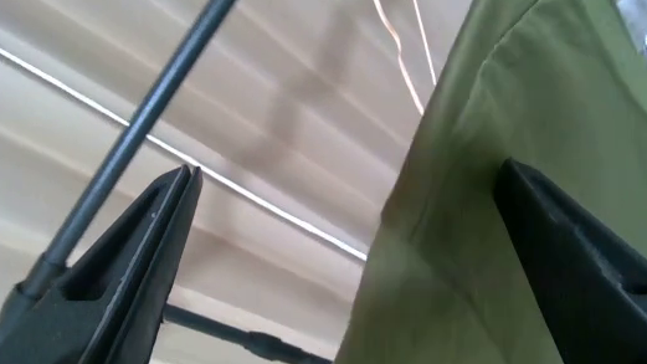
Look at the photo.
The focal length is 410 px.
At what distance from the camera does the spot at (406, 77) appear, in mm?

811 millimeters.

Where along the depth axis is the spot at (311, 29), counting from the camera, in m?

0.704 meters.

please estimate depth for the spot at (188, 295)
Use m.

0.743 meters.

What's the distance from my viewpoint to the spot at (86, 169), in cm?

59.4 centimeters.

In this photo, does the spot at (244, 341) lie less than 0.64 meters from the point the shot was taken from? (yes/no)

No.

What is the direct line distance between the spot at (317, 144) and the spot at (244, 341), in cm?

43.5 centimeters.

